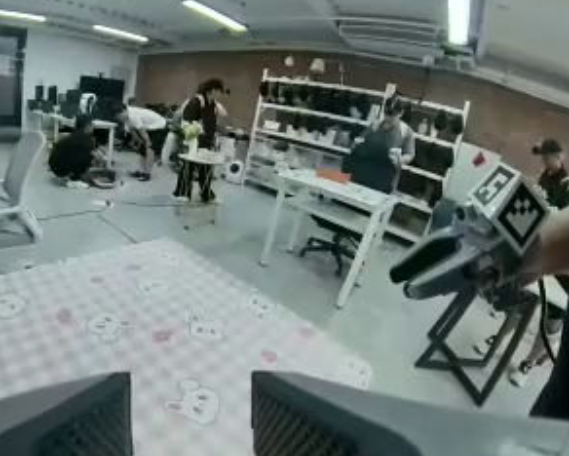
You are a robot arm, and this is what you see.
which is deeper the spot at (258,98) or the spot at (324,22)

spot at (258,98)

which is deeper the spot at (55,57) or the spot at (396,349)

spot at (55,57)

which is deeper the spot at (88,137) or the spot at (347,45)

spot at (347,45)

So how far away from us is the spot at (119,199) in this picture (feet)? No need to be exact. Just the number.

9

